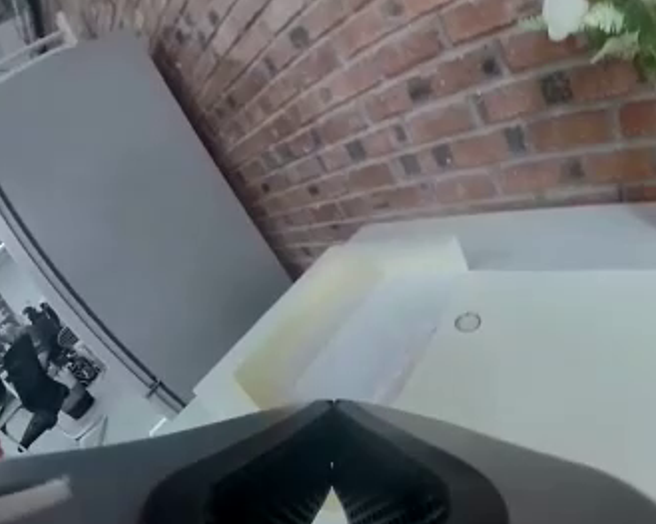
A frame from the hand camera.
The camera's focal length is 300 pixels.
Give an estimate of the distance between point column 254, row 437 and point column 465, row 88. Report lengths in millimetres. 476
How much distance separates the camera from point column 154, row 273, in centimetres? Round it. 71
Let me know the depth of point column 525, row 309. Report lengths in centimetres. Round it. 29
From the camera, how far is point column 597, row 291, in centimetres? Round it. 25
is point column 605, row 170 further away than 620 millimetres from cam no
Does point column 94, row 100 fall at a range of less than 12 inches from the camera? no
